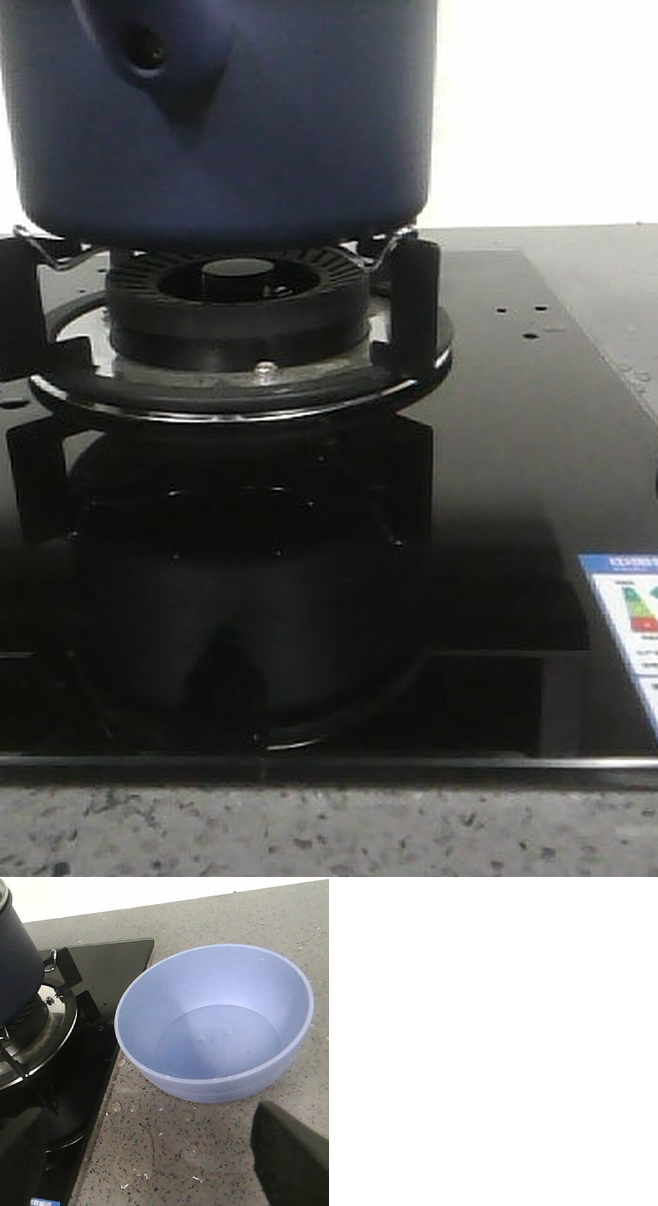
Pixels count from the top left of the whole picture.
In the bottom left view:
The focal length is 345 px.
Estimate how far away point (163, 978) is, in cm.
31.8
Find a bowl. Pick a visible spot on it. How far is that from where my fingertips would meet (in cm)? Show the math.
Where the fingertips would meet: at (153, 1129), depth ≈ 11.7 cm
Bowl: at (216, 1024), depth ≈ 32.5 cm
Ahead = object depth - fingertip depth = 32.5 - 11.7 = 20.8 cm
Right of the fingertips ≈ 6.0 cm
Down from the fingertips ≈ -4.2 cm
Total distance = sqrt(ahead^2 + right^2 + down^2) = sqrt(20.8^2 + 6.0^2 + (-4.2)^2) = 22.1 cm
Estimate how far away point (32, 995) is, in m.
0.34
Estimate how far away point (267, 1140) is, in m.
0.10
